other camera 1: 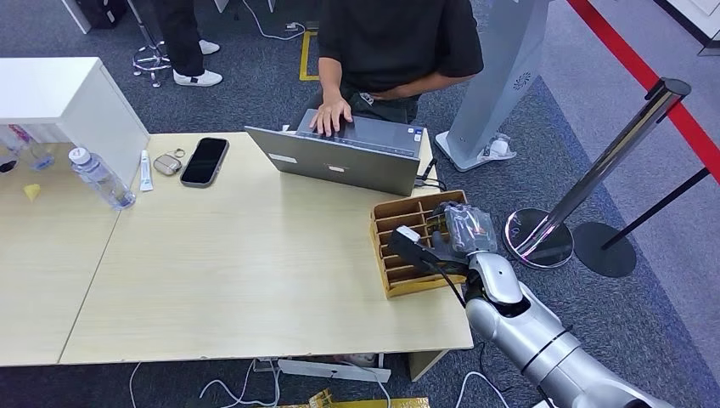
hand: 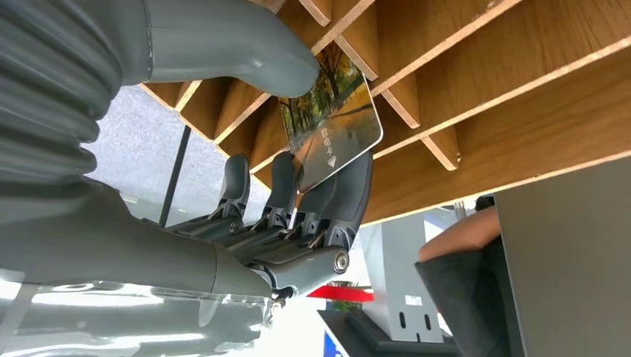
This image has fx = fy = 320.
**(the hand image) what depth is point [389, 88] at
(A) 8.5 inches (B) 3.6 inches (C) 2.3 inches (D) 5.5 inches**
D

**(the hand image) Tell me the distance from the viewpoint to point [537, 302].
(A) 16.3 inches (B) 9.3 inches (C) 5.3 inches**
C

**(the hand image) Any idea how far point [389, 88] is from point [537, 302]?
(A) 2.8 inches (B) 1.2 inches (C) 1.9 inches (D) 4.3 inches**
D

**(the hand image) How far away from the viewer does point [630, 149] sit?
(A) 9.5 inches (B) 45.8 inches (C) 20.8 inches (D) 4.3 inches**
D

